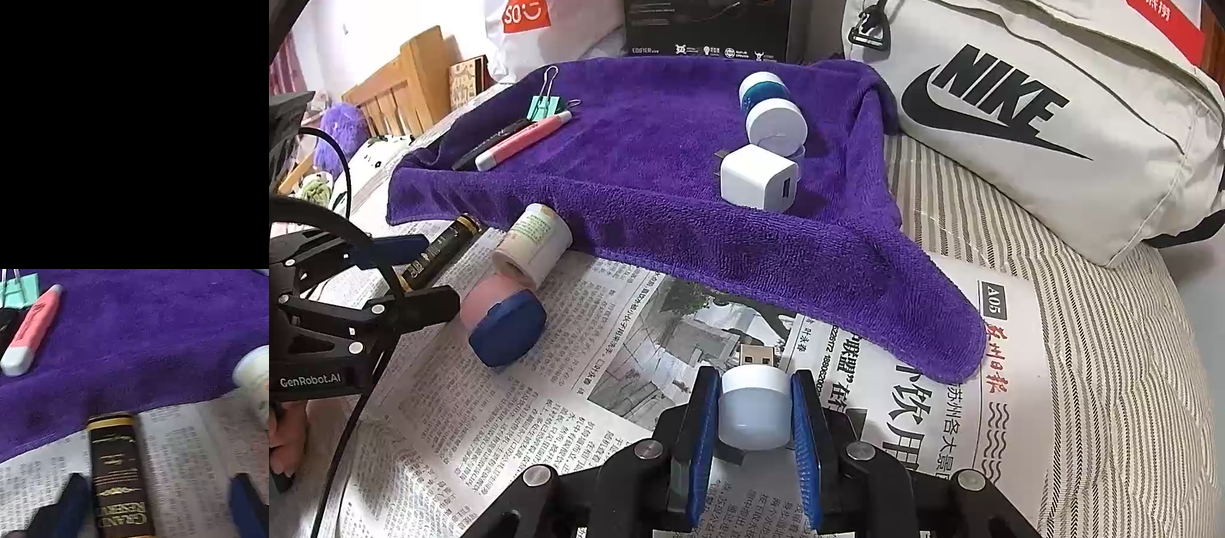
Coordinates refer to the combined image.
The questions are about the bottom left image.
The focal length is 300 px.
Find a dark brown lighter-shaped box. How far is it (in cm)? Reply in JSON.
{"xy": [122, 504], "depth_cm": 11.0}
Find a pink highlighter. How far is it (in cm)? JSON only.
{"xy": [29, 331], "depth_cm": 16.9}
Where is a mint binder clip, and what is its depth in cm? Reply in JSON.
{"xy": [13, 292], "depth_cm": 19.8}
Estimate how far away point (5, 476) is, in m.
0.127
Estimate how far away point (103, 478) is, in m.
0.117
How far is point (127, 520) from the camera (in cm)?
10.5
